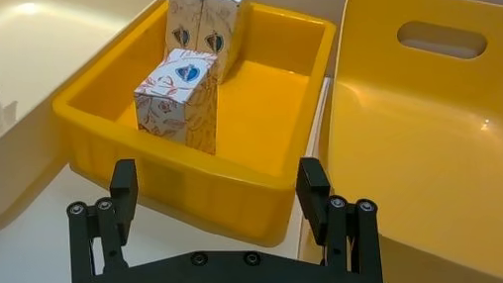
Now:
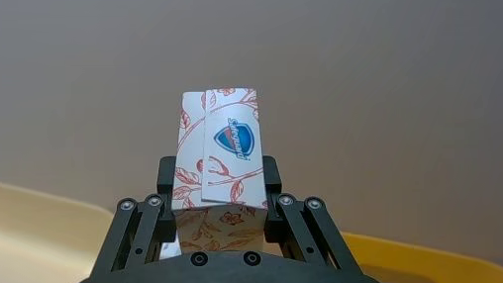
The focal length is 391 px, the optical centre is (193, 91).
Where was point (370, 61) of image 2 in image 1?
out of view
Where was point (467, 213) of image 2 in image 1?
out of view
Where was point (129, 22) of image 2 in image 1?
out of view
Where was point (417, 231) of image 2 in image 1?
out of view
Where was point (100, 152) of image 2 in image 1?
out of view
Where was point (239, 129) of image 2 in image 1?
moved
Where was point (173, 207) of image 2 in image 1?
moved
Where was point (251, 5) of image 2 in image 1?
out of view
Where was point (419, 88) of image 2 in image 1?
out of view
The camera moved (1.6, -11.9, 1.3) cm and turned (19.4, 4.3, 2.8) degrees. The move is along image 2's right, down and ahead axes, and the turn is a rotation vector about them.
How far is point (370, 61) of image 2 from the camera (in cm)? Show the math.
Match in image 1: out of view, so can't triangulate
Depth ≈ 33.3 cm
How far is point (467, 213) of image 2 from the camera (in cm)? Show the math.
Match in image 1: out of view, so can't triangulate
Depth ≈ 34.8 cm
